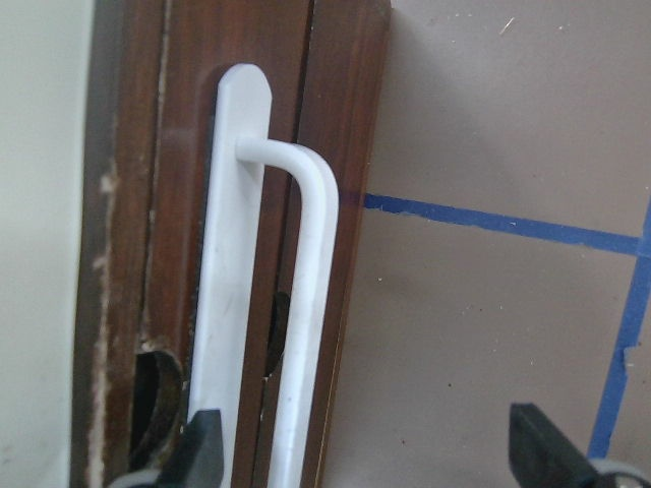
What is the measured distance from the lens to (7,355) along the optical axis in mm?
97

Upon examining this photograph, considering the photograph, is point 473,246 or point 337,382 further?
point 337,382

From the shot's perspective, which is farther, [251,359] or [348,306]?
[348,306]

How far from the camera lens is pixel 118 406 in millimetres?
119

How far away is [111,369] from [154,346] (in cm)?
1.6

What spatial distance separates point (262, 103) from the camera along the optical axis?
148 millimetres

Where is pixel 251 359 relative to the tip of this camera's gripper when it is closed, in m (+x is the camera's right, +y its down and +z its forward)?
(-0.042, -0.013, 0.028)

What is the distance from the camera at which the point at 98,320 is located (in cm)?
11.0

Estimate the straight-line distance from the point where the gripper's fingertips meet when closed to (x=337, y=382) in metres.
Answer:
0.160

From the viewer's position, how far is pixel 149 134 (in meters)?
0.112

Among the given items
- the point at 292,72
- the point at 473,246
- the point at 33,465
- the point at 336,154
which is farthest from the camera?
the point at 473,246

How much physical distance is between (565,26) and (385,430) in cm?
26.1

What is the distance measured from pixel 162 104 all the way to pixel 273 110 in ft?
0.184

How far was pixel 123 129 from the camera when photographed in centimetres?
10.5

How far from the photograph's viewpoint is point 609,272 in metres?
0.255

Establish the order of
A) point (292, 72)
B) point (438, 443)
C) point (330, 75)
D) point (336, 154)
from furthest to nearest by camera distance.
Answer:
1. point (438, 443)
2. point (336, 154)
3. point (330, 75)
4. point (292, 72)

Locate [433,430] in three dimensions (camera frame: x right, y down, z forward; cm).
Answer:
(6.8, 11.7, 29.9)

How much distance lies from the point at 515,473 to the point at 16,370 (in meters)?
0.137

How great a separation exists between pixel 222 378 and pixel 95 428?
1.86 inches

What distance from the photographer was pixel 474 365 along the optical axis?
0.286 meters

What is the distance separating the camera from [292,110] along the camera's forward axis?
0.585 feet

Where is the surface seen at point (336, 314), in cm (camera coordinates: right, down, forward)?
(0.6, 4.2, 28.5)

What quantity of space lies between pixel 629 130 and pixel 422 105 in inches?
4.29

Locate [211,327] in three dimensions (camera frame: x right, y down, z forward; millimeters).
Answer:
(-36, 25, 146)

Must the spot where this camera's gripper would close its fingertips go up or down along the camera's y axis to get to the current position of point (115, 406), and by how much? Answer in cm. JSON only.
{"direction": "up", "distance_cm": 1.8}

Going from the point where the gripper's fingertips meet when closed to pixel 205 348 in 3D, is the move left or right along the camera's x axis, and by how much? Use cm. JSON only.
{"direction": "left", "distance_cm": 4.9}

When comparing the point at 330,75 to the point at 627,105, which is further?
the point at 627,105
